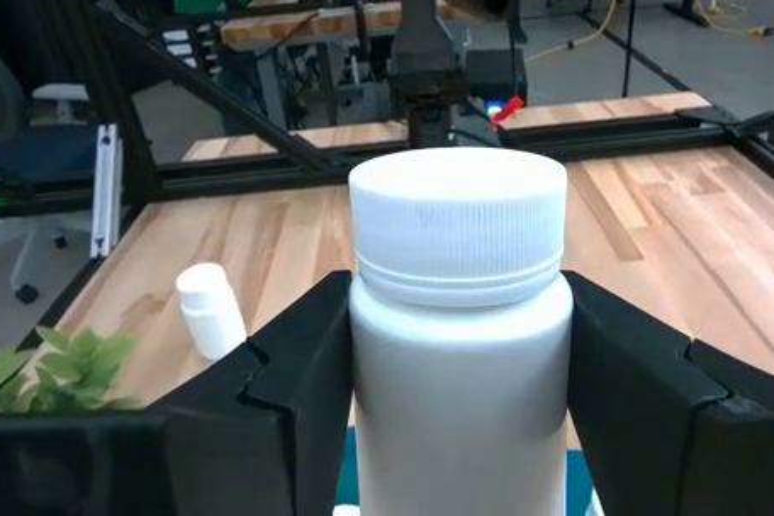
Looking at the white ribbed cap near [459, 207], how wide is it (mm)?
33 mm
